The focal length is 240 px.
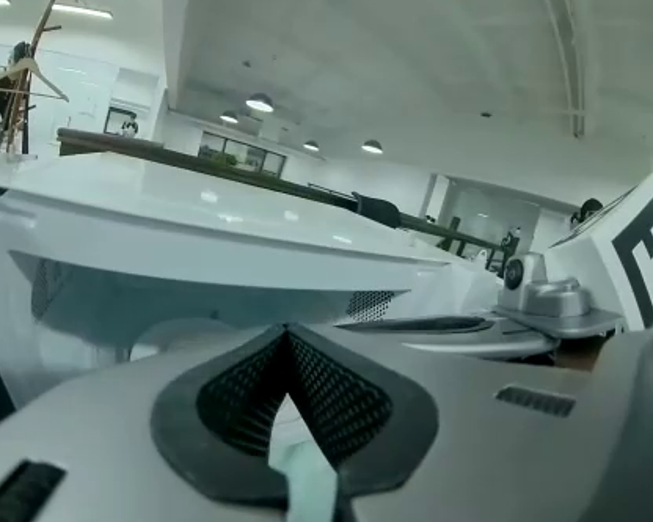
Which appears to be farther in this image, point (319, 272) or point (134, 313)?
point (134, 313)

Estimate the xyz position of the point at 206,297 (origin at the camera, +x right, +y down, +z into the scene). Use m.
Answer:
(-0.199, 0.069, 0.372)

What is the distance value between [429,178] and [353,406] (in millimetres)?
5846

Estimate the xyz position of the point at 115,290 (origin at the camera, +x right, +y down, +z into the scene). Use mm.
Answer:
(-307, 59, 273)

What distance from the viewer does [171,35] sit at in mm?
1359

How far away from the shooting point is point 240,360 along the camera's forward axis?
8.0 cm

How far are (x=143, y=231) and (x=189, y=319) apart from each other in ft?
0.762

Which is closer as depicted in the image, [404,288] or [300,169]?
[404,288]

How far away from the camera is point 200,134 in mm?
4492

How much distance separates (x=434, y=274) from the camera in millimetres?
224

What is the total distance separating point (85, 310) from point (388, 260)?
330 mm

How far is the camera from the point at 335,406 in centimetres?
8.7

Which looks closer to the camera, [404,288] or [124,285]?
[404,288]

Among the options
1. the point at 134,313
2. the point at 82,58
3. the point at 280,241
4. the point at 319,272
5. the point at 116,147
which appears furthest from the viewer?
the point at 82,58

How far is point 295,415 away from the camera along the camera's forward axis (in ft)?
0.769

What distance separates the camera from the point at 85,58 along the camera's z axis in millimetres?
1779

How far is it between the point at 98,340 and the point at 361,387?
0.960ft

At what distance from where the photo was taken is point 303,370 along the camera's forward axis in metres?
0.102

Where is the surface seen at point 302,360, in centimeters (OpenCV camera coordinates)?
(-0.9, 4.3, 10.2)

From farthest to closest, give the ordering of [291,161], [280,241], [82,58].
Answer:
[291,161] → [82,58] → [280,241]

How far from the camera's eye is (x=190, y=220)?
9.3 cm

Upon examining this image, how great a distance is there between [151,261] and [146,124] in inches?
209.85

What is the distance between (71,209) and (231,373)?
0.296 feet
